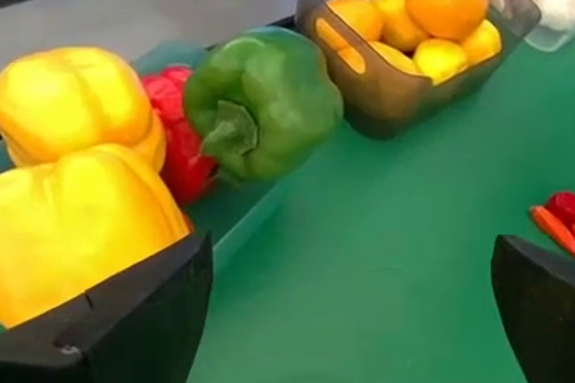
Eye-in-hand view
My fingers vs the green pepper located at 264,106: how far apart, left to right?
3.1cm left.
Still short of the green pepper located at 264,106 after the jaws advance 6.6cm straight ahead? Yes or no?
Yes.
